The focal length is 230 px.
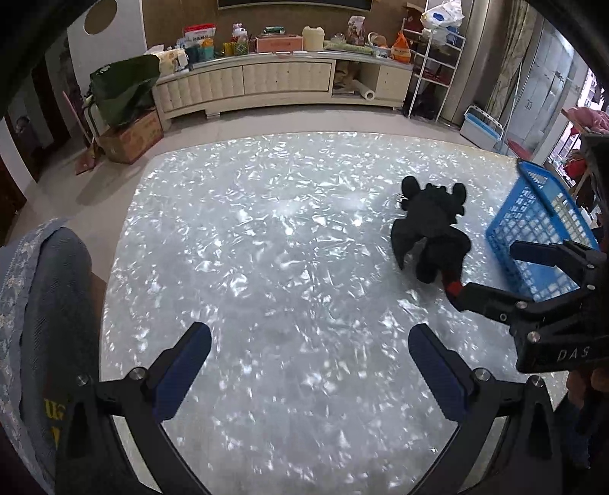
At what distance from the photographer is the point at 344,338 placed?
0.660 ft

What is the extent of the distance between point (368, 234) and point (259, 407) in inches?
8.43

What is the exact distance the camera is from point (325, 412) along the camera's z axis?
0.541ft

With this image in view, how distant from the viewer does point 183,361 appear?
0.078m

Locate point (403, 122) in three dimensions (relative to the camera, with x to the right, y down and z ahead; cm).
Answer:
(67.0, -93.0, 134.5)

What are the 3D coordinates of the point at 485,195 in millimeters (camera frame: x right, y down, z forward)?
(335, -111, 334)

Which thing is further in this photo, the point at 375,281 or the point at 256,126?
the point at 256,126

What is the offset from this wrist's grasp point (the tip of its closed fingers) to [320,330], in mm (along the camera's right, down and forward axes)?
(12, 34, 74)

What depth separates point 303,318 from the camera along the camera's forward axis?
209 millimetres

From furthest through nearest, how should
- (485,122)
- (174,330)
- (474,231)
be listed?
(485,122), (474,231), (174,330)

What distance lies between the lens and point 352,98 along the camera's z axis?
130.3 cm

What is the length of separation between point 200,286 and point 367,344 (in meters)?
0.172

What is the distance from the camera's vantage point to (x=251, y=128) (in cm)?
115.0

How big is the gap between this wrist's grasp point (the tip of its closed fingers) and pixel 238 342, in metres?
0.098

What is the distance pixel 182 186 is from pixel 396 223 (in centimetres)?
28.9

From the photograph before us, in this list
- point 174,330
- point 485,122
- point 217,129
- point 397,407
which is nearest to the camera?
point 397,407

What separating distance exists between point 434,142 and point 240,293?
481 mm

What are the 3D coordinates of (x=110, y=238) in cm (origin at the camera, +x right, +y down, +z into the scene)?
(-85.0, -7.2, 73.7)

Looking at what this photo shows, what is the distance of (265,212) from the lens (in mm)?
272

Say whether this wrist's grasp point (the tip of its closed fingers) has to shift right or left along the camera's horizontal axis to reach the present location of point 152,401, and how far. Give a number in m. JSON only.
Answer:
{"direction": "left", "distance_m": 0.053}

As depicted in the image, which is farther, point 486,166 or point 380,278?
point 486,166

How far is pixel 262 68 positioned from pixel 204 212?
1.270 m

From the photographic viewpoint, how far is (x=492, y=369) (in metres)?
0.180

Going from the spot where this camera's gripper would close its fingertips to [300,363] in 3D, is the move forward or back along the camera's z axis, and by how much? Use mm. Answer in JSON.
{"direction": "forward", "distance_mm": 57}

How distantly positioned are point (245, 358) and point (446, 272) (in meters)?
0.206

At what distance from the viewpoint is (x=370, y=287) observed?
0.753 feet

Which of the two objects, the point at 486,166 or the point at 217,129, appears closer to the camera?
the point at 486,166
